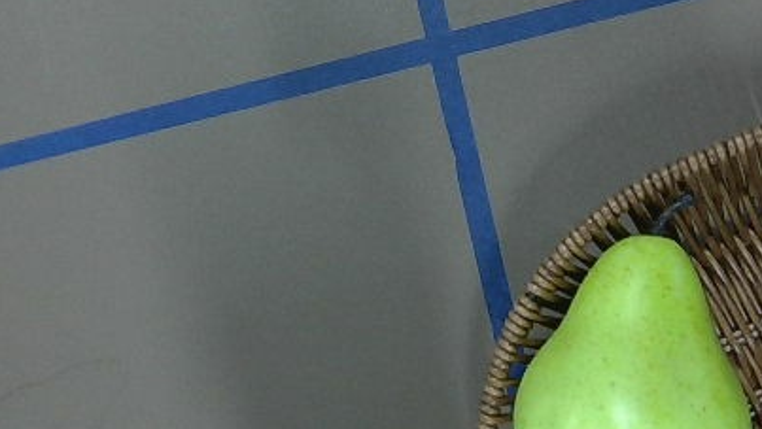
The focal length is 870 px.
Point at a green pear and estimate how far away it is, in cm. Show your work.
Pixel: (634, 394)
Edges: (512, 412), (723, 350)
Span in the image = √((723 − 512)² + (412 − 350)²) = 220 px
Physical span ≈ 7.0 cm
Depth = focal length × physical span / span in the image = 870 × 7.0 / 220 = 27.7 cm
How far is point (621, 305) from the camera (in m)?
0.28
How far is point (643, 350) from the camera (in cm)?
26.9
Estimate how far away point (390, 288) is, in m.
0.35
